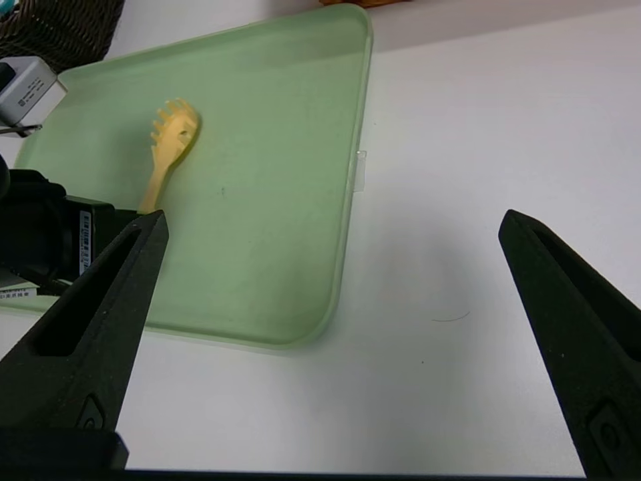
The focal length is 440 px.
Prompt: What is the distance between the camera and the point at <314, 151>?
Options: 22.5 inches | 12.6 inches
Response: 12.6 inches

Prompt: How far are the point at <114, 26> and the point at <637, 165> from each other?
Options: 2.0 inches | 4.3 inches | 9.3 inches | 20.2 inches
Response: 20.2 inches

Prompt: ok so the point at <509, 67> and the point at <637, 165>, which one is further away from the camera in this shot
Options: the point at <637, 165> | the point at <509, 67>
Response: the point at <509, 67>

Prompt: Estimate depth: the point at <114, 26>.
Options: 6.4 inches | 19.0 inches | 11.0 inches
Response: 19.0 inches

